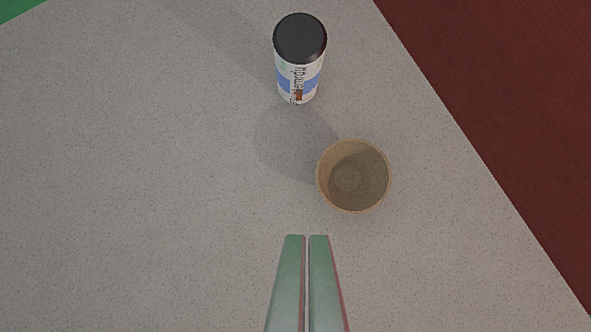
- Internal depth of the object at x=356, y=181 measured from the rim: 4.1 centimeters
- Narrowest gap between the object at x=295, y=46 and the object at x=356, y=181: 7.0 centimeters
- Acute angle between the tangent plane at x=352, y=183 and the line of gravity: 89°
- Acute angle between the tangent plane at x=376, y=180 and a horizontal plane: 58°
